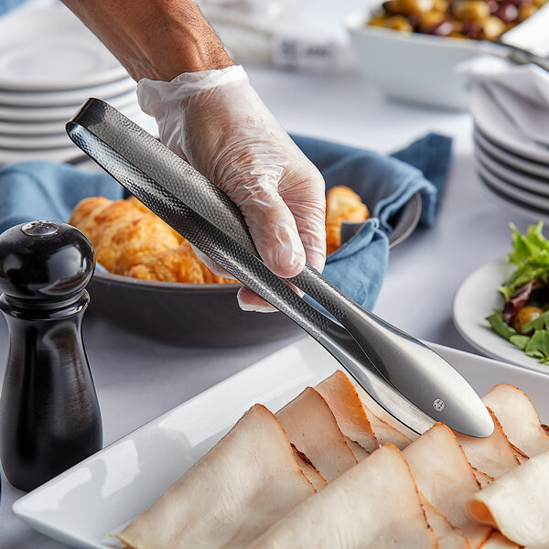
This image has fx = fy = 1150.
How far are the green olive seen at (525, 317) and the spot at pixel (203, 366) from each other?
21.2 cm
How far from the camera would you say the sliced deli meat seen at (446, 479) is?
58.5 cm
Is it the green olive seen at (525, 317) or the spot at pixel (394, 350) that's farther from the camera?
the green olive seen at (525, 317)
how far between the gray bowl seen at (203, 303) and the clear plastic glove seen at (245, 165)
9.5 cm
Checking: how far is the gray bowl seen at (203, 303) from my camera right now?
70.2 cm
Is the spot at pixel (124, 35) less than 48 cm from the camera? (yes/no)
no
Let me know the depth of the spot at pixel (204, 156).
67.7 cm
